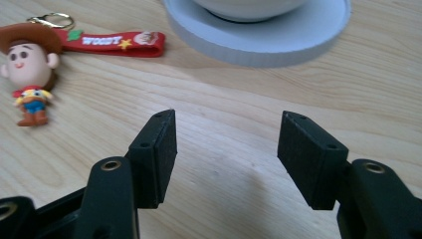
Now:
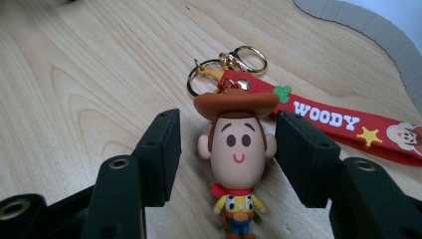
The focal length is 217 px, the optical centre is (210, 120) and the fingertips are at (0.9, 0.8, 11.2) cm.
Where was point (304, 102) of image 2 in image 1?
[90, 36]
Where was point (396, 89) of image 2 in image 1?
[161, 20]
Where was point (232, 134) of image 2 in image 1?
[14, 53]
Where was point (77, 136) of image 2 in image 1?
out of view
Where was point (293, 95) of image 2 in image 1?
[84, 34]
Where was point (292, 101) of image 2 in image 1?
[81, 37]
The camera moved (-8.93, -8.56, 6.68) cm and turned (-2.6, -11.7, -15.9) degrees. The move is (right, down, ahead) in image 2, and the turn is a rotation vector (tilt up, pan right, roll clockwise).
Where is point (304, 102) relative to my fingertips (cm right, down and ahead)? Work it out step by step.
Same point in image 1: (90, 36)
Lens distortion: small
With the camera's turn undone = (90, 36) rotated by (2.6, 11.7, 15.9) degrees = (167, 9)
Parallax in x = 167 - 304 = -137 px
Pixels from centre = 167 - 210 = -43 px
Depth = (focal length * move right - pixels from centre * move ahead) / parallax = (217 * (-8.93) - (-43) * 6.68) / (-137) = (-1937.81 - (-287.24)) / (-137) = -1650.57 / (-137) = 12.0 cm
Right of the camera = (x - centre x) * depth / focal length = (304 - 210) * 12.0 / 217 = 5.2 cm
Down from the camera = (y - centre y) * depth / focal length = (102 - 120) * 12.0 / 217 = -1.0 cm
From the fingertips = (right, down, depth) - fingertips = (5.2, -1.0, 12.0) - (0.9, 0.8, 11.2) = (4.3, -1.8, 0.8) cm
If I closed now, would that point be between the fingertips? maybe
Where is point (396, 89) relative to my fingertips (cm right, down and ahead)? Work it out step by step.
Same point in image 1: (161, 20)
Lens distortion: small
With the camera's turn undone = (161, 20) rotated by (2.6, 11.7, 15.9) degrees = (236, 6)
Parallax in x = 236 - 396 = -160 px
Pixels from centre = 236 - 210 = 26 px
Depth = (focal length * move right - pixels from centre * move ahead) / parallax = (217 * (-8.93) - 26 * 6.68) / (-160) = (-1937.81 - 173.68) / (-160) = -2111.49 / (-160) = 13.2 cm
Right of the camera ~ 11.5 cm
Down from the camera ~ -1.9 cm
From the fingertips = (right, down, depth) - fingertips = (11.5, -1.9, 13.2) - (0.9, 0.8, 11.2) = (10.6, -2.7, 2.0) cm
If I closed now, would that point be between the fingertips? no
